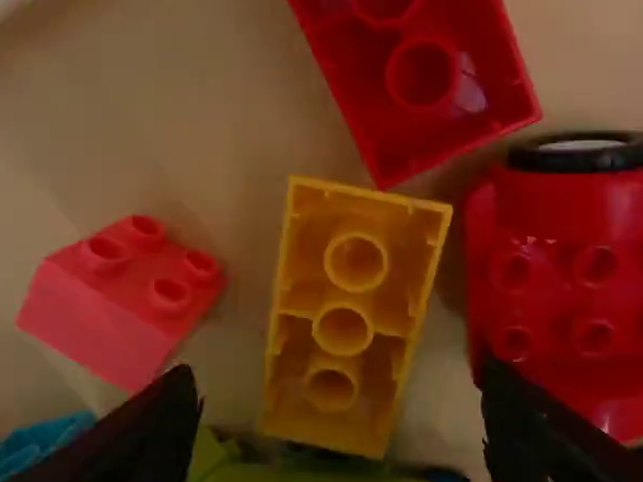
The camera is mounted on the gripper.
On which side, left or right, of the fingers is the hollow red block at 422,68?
right

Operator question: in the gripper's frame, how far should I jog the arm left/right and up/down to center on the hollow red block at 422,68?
right: 1.4 cm; up: 6.5 cm

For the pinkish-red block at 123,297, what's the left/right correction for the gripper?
left: 4.5 cm

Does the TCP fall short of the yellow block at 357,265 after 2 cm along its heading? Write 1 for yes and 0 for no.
0

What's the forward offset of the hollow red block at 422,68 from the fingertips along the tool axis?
1.0 cm

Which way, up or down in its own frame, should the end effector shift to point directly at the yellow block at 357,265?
up

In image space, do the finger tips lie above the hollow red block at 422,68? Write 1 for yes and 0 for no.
0

